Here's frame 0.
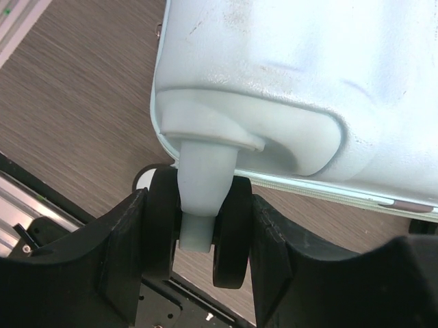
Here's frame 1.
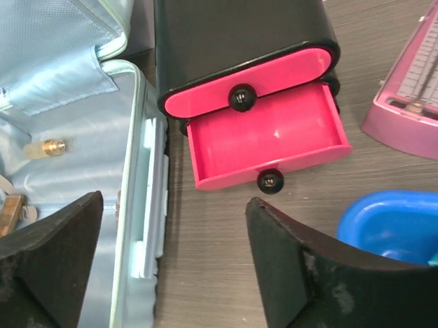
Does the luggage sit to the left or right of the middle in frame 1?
Left
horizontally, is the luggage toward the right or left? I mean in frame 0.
Right
